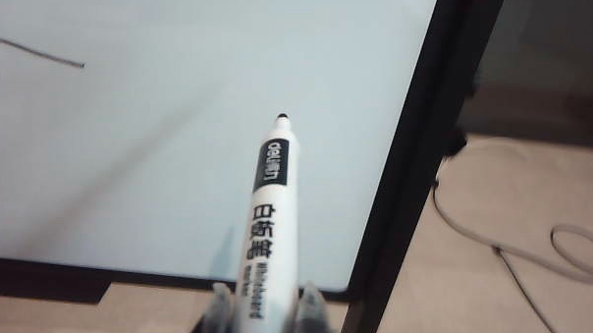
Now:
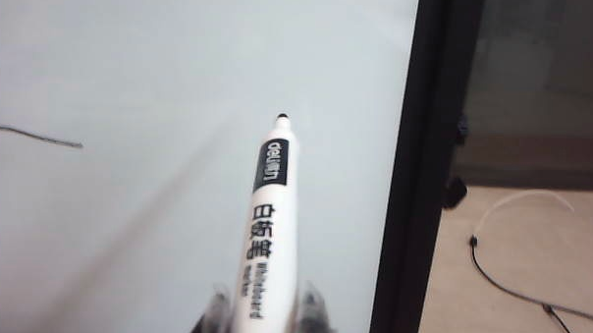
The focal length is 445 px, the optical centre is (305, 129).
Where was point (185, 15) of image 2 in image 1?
out of view
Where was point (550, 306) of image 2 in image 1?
[498, 248]
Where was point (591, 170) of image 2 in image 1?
[552, 125]
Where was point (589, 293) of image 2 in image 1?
[535, 238]
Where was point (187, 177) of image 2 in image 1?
[193, 107]
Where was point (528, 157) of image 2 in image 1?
[496, 108]
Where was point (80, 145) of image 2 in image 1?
[81, 65]
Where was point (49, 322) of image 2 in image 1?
[40, 241]
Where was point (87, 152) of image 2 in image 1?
[87, 72]
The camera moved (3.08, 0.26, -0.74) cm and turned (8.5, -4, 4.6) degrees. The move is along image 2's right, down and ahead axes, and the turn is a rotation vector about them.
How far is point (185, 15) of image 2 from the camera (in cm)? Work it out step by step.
Match in image 1: out of view, so can't triangulate
Estimated depth ≈ 29.1 cm
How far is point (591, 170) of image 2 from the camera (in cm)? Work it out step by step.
Match in image 1: (552, 125)
Lens distortion: small
Corrected for the turn = (552, 125) rotated by (-8.5, 4, -4.6) degrees = (598, 170)
Shift in x = 598 − 591 = 7 px, too small to triangulate
Estimated depth ≈ 228.3 cm
